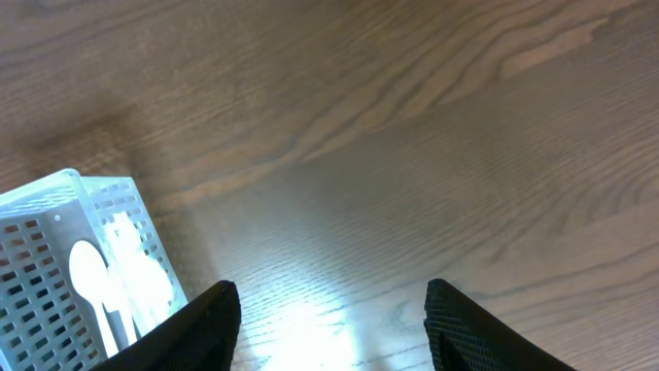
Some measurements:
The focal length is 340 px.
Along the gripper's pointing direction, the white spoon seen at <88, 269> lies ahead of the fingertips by 20.6 centimetres.
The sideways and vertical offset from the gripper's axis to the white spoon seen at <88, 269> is 25.3 centimetres left and 15.6 centimetres down.
